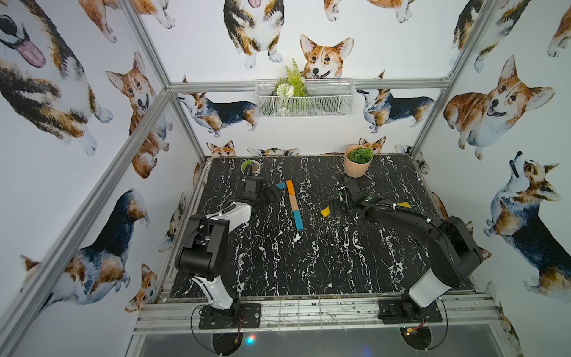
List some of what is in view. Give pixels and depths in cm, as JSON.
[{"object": "long teal block", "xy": [300, 226], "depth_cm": 96.2}, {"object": "terracotta plant pot", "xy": [357, 159], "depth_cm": 107.7}, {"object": "aluminium front rail frame", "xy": [281, 314], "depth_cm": 76.5}]
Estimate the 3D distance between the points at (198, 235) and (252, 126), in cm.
71.7
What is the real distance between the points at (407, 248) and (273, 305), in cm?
57.2
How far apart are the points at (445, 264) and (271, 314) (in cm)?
58.4
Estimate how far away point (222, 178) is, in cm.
114.9
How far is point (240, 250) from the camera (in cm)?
90.6
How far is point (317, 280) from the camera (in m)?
0.830
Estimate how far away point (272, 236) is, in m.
0.944
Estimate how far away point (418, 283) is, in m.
0.613
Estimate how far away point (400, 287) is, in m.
0.811
